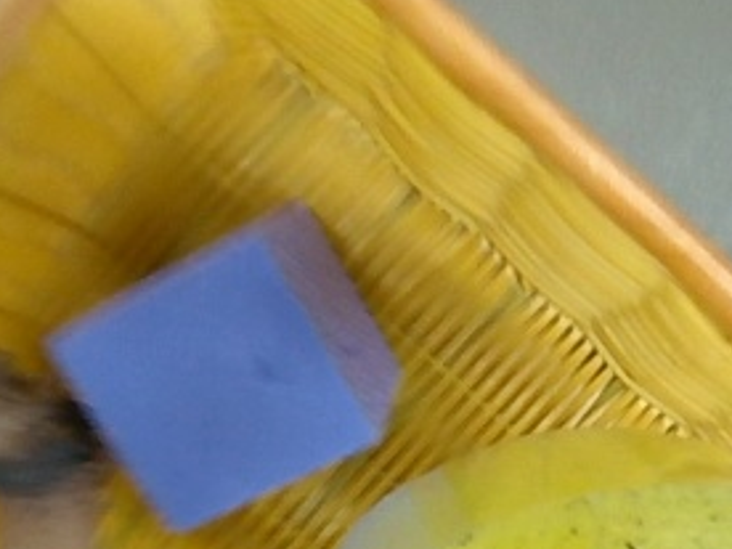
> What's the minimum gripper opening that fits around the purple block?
Around 7.9 cm.
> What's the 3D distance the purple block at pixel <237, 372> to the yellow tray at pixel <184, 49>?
Around 9.8 cm.
